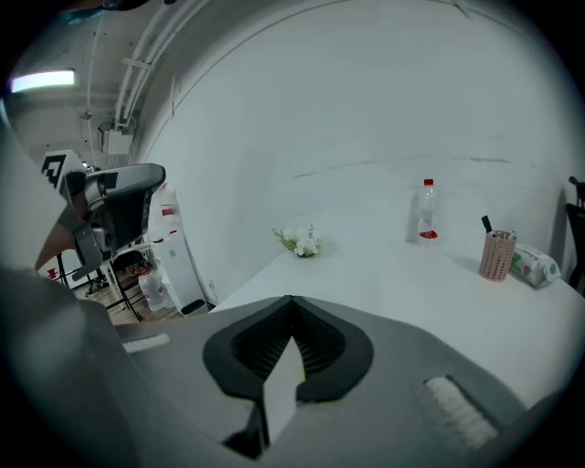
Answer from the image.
[request] Estimate the distance between the camera and the spot at pixel (264, 160).
(a) 92.9 centimeters
(b) 59.4 centimeters
[reply] (b) 59.4 centimeters
[request] Find the depth of the spot at pixel (409, 199).
(a) 65.1 centimeters
(b) 39.6 centimeters
[reply] (b) 39.6 centimeters
[request] Give me the depth of the spot at pixel (268, 200).
(a) 64.1 centimeters
(b) 674.5 centimeters
(c) 140.4 centimeters
(d) 307.7 centimeters
[reply] (a) 64.1 centimeters
[request] Report the point-to-point distance between the spot at pixel (268, 200) and the spot at pixel (409, 199).
(a) 58.1 centimeters
(b) 16.6 centimeters
(c) 31.1 centimeters
[reply] (a) 58.1 centimeters
